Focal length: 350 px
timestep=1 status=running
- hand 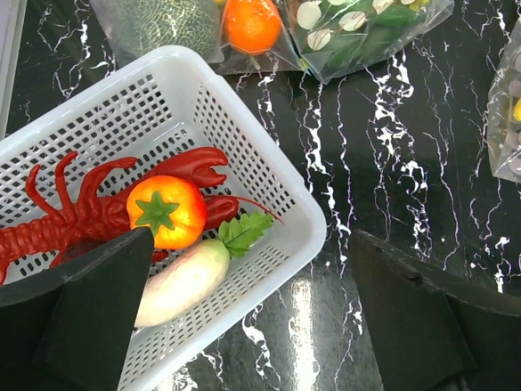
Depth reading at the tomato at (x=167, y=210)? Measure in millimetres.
330mm
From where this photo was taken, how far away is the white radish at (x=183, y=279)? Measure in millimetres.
351mm
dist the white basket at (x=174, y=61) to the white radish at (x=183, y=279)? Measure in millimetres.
223mm
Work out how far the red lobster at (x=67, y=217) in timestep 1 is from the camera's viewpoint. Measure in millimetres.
365mm
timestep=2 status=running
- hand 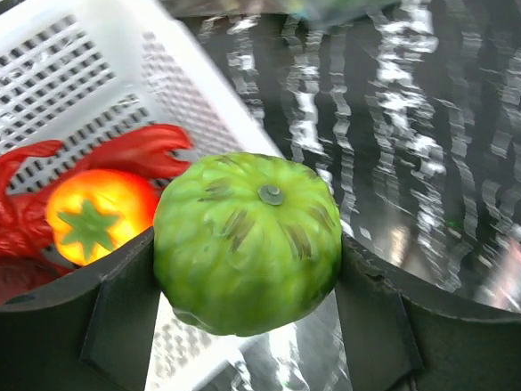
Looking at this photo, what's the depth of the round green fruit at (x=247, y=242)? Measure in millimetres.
109mm
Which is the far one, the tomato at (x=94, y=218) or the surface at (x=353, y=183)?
the surface at (x=353, y=183)
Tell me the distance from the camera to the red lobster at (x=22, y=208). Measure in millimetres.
266mm
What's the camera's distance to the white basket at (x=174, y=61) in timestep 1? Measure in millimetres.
355mm
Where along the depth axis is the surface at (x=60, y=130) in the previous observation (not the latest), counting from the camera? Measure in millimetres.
346mm
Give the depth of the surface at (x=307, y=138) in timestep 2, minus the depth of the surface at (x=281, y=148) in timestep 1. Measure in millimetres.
-101mm
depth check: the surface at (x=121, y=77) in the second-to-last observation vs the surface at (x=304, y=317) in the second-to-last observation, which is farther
the surface at (x=304, y=317) in the second-to-last observation
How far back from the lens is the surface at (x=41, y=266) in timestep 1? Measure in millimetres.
395mm
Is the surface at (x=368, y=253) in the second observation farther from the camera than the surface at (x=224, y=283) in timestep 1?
no
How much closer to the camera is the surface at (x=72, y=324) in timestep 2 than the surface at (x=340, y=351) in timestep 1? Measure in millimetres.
346mm
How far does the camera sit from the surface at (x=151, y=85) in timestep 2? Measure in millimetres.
304mm
